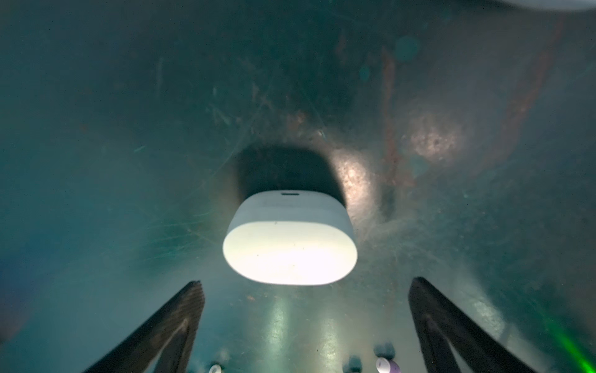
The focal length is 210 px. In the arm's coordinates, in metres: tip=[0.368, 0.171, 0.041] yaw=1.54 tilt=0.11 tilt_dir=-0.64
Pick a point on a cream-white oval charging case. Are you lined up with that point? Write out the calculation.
Cream-white oval charging case: pixel (289, 249)
Going straight down, the gripper lands at: (300, 281)
Error right in the image ≈ -0.005 m
Error up in the image ≈ 0.021 m
Image right, in the arm's axes = (cos(yaw), sin(yaw)) = (cos(1.54), sin(1.54)) = (0.031, 1.000)
Image up, in the arm's axes = (-sin(yaw), cos(yaw)) = (-1.000, 0.031)
Move = error right * image right + error up * image up = -0.005 * (0.031, 1.000) + 0.021 * (-1.000, 0.031) = (-0.021, -0.004) m
Goal = tip + move = (0.368, 0.171) + (-0.021, -0.004) = (0.347, 0.167) m
Length of the move = sqrt((-0.021)^2 + (-0.004)^2) = 0.021 m
Lined up (within 0.02 m)? 0.021 >= 0.02, so no
